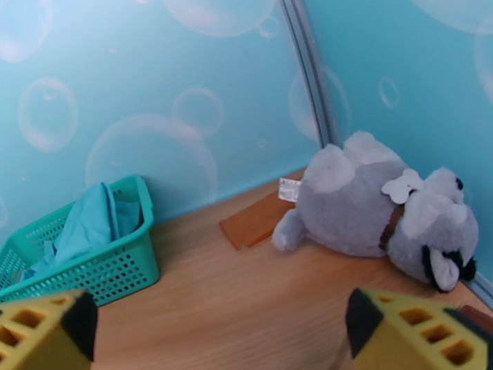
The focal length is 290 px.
Operator: How far apart are the jaw tips and the pale teal garment seen at 90,221? Roughly is fine. Don't use digits.
Robot: three hundred eighty-seven millimetres
